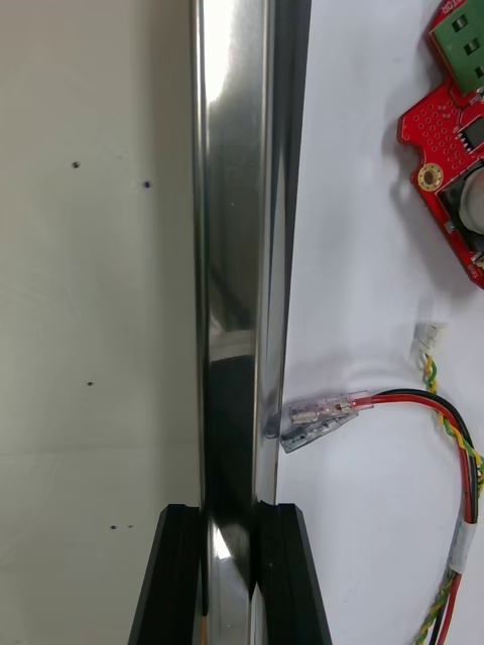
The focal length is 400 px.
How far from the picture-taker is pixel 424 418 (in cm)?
14.6

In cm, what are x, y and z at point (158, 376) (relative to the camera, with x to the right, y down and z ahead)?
(-2.5, 1.8, 13.1)

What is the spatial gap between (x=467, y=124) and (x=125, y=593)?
20.8 centimetres

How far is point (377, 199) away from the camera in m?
0.12

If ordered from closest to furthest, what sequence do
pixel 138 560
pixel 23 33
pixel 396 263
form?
1. pixel 23 33
2. pixel 396 263
3. pixel 138 560

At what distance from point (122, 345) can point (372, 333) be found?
8.2 centimetres

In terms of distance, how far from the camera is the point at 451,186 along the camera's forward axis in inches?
4.65

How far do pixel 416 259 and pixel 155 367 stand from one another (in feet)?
0.30

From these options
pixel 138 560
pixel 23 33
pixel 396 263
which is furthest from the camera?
pixel 138 560

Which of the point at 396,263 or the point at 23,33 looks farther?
the point at 396,263

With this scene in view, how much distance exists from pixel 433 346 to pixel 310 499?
0.07m

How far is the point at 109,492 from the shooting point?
0.476 ft

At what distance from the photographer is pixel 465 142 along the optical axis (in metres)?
0.11

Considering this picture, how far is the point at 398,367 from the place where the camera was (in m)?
0.14

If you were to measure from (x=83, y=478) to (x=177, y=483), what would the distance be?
3.4 centimetres

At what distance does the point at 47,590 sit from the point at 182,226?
0.15 meters

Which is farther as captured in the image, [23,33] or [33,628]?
[33,628]

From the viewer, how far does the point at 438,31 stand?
0.340 feet

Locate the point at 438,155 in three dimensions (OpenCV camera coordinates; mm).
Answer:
(59, -48, 114)

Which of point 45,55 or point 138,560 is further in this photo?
point 138,560

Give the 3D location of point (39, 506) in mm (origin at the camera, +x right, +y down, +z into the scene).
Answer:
(-71, 68, 144)

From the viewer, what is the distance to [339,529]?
161 millimetres

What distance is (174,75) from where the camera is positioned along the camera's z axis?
105 mm
